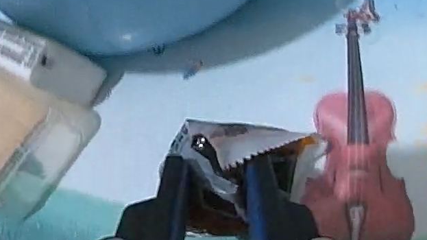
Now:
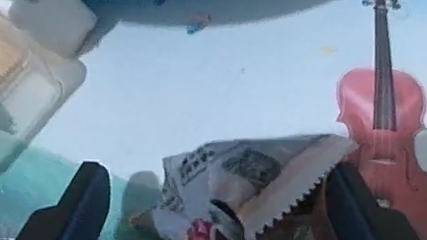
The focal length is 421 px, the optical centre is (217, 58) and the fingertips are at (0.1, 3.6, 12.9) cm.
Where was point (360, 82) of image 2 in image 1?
[335, 104]
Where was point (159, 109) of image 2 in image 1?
[163, 146]
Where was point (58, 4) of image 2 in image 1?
[70, 66]
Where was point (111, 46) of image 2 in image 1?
[119, 97]
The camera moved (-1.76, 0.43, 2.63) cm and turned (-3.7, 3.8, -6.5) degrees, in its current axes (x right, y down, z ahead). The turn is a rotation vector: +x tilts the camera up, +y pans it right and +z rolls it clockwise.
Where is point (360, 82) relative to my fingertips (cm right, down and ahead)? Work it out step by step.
Match in image 1: (335, 104)
Lens distortion: small
With the camera's turn undone = (335, 104) rotated by (3.7, -3.8, 6.5) degrees = (301, 87)
Parallax in x = 301 - 360 = -59 px
Pixels from centre = 301 - 217 = 84 px
Depth = (focal length * move right - pixels from centre * move ahead) / parallax = (421 * (-1.76) - 84 * 2.63) / (-59) = (-740.96 - 220.92) / (-59) = -961.88 / (-59) = 16.3 cm
Right of the camera: about 5.8 cm
Down from the camera: about 1.0 cm
From the fingertips = (right, down, depth) - fingertips = (5.8, 1.0, 16.3) - (0.1, 3.6, 12.9) = (5.7, -2.6, 3.4) cm
Would closing now pinch that exact spot? no
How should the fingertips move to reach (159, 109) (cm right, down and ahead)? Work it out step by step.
Match in image 1: (163, 146)
Lens distortion: small
With the camera's turn undone = (163, 146) rotated by (3.7, -3.8, 6.5) degrees = (127, 111)
Parallax in x = 127 - 159 = -32 px
Pixels from centre = 127 - 217 = -90 px
Depth = (focal length * move right - pixels from centre * move ahead) / parallax = (421 * (-1.76) - (-90) * 2.63) / (-32) = (-740.96 - (-236.7)) / (-32) = -504.26 / (-32) = 15.8 cm
Right of the camera = (x - centre x) * depth / focal length = (159 - 217) * 15.8 / 421 = -2.2 cm
Down from the camera = (y - centre y) * depth / focal length = (109 - 58) * 15.8 / 421 = 1.9 cm
From the fingertips = (right, down, depth) - fingertips = (-2.2, 1.9, 15.8) - (0.1, 3.6, 12.9) = (-2.3, -1.7, 2.9) cm
Would closing now pinch that exact spot? no
